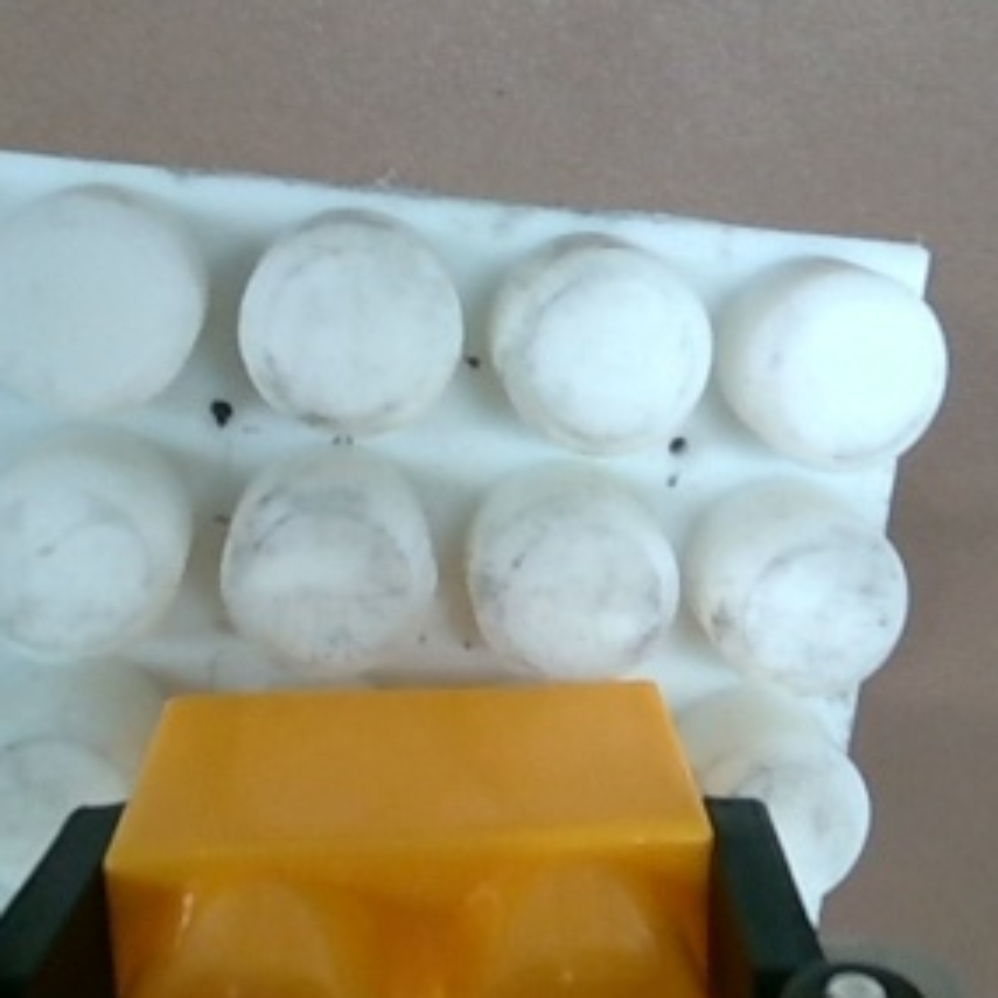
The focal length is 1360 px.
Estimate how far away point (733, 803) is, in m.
0.152
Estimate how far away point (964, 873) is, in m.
0.217
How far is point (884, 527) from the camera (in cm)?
20.0
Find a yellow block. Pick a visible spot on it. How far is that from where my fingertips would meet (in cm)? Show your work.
Where the fingertips would meet: at (423, 860), depth ≈ 16.4 cm
Yellow block: at (421, 894), depth ≈ 13.3 cm
Ahead = object depth − fingertip depth = 13.3 − 16.4 = -3.1 cm
Right of the fingertips ≈ 0.2 cm
Down from the fingertips ≈ -0.9 cm
Distance = √(ahead² + right² + down²) = √((-3.1)² + 0.2² + (-0.9)²) = 3.2 cm
